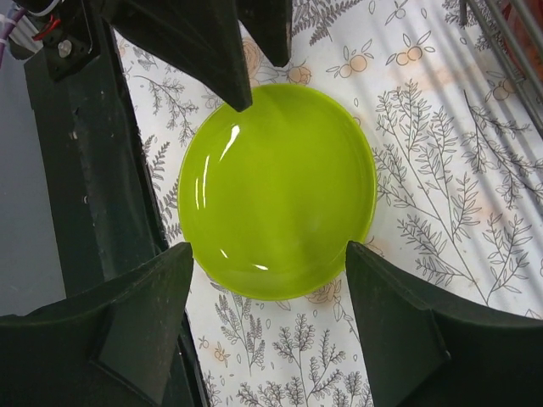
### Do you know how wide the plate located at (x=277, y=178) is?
145 mm

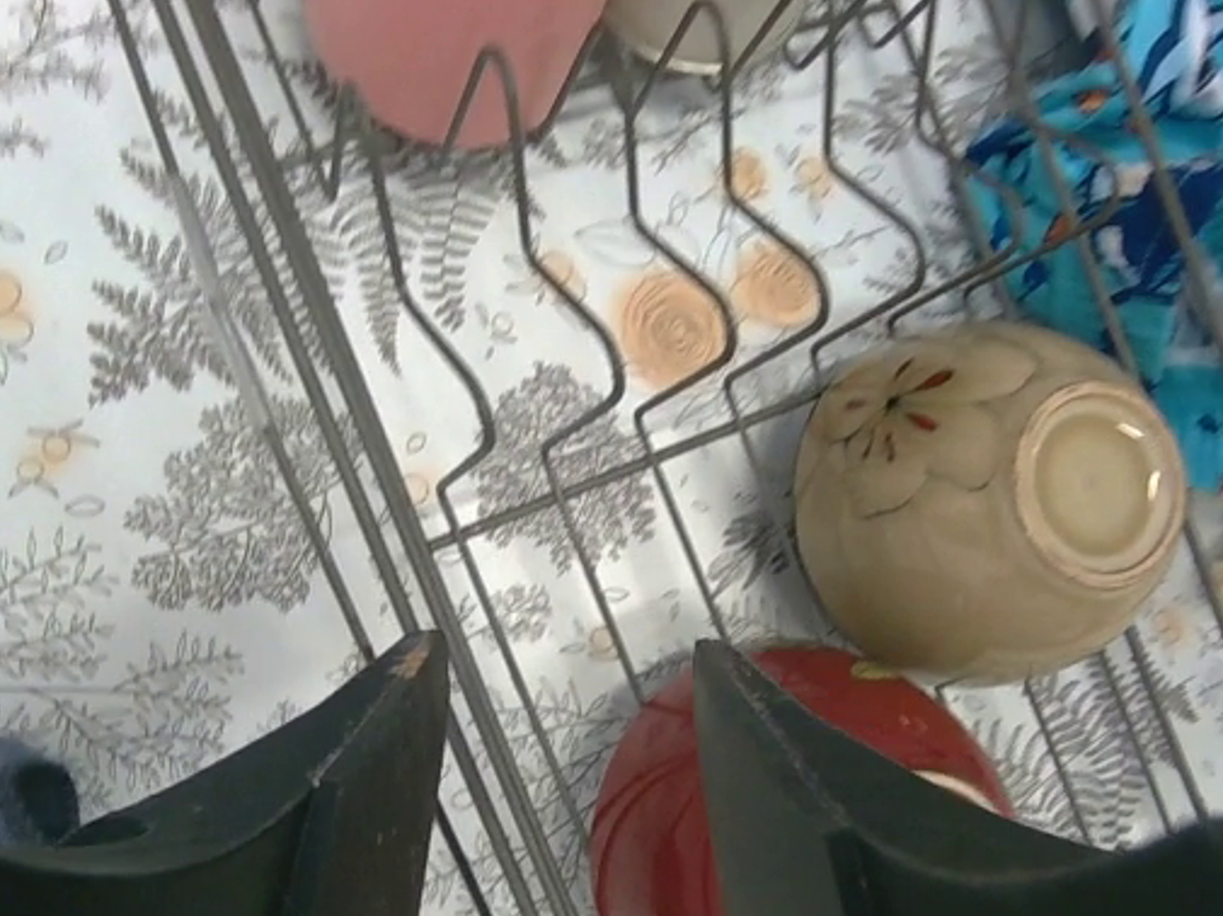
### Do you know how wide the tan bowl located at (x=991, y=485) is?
98 mm

